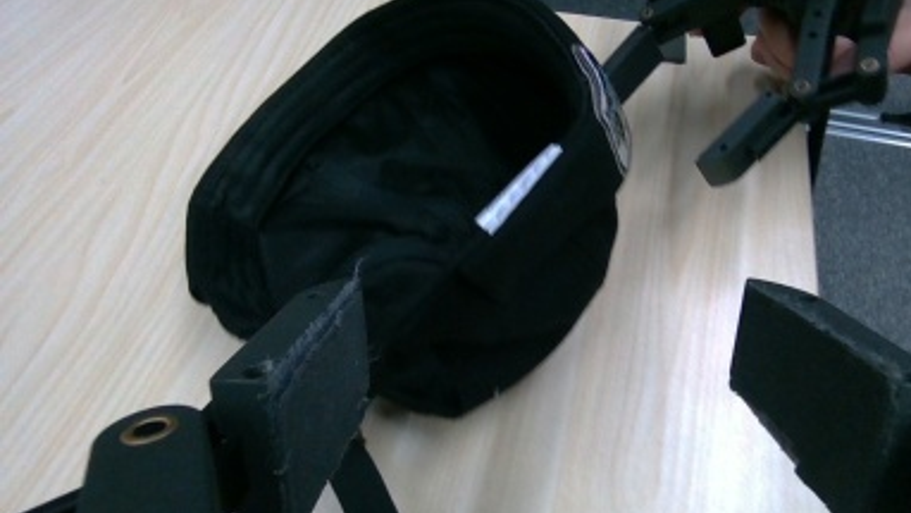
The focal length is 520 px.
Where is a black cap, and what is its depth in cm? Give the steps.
Location: (418, 175)
Edge pixels: (295, 75), (559, 340)
Apparent size = sqrt((559 - 295)^2 + (340 - 75)^2) = 374 px
True size: about 17.4 cm
Depth = focal length * true size / apparent size = 520 * 17.4 / 374 = 24.2 cm
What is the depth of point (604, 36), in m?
0.35
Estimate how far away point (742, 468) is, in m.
0.21
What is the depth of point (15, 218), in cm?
28.1
